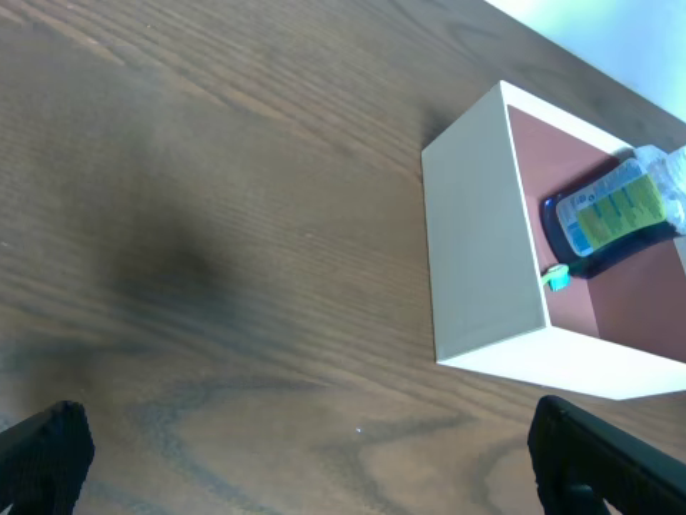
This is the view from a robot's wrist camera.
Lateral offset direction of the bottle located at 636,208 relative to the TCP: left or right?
right
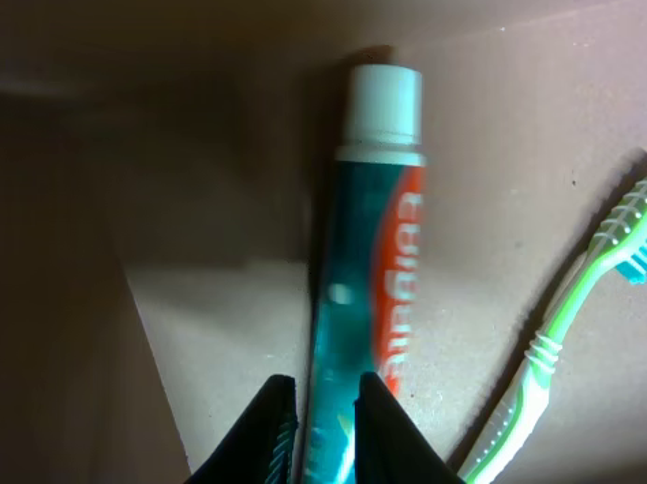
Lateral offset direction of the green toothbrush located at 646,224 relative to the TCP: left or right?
right
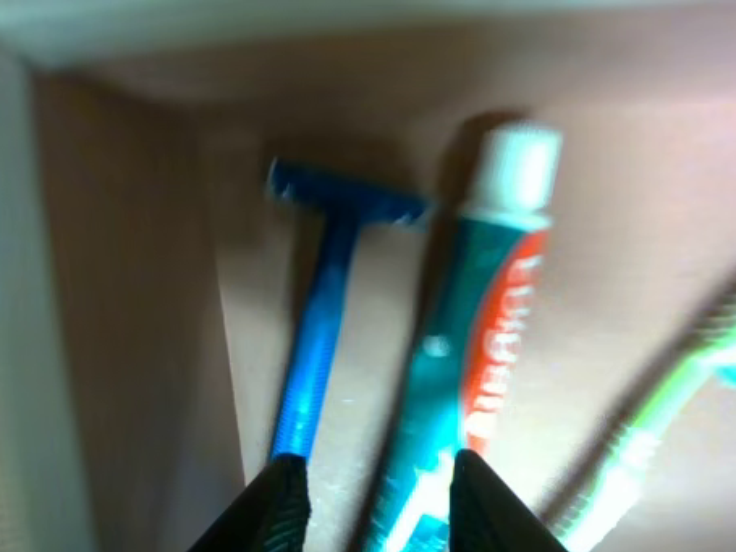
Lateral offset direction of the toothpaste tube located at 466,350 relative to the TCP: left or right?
right
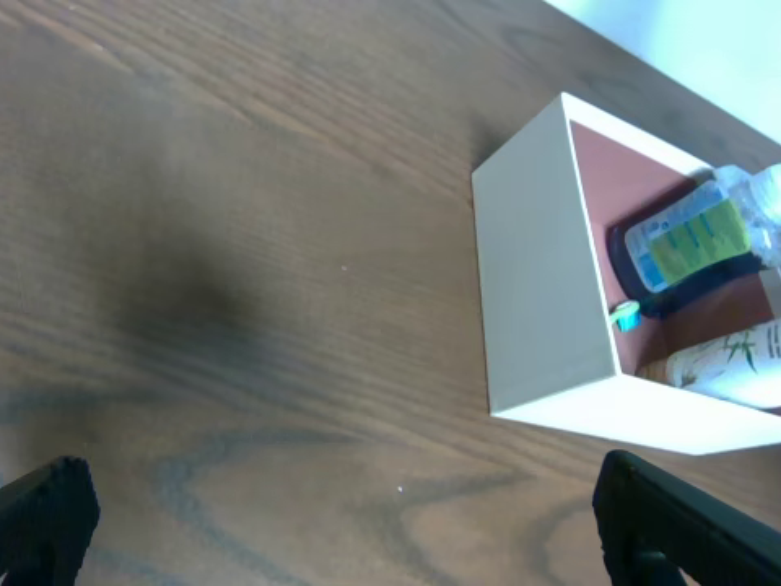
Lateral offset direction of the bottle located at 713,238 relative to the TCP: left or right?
right
